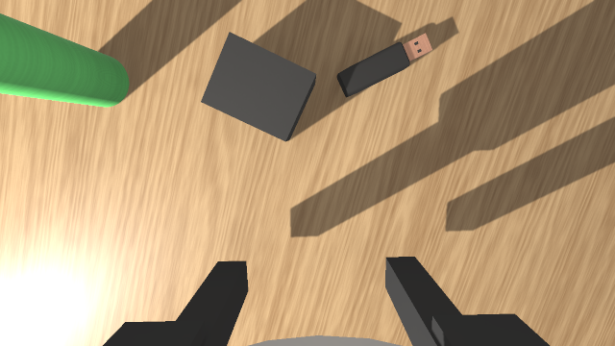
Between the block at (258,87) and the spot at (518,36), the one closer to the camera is the block at (258,87).
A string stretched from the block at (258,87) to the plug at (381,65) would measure 2.2 in.
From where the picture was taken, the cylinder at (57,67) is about 4.0 in away.
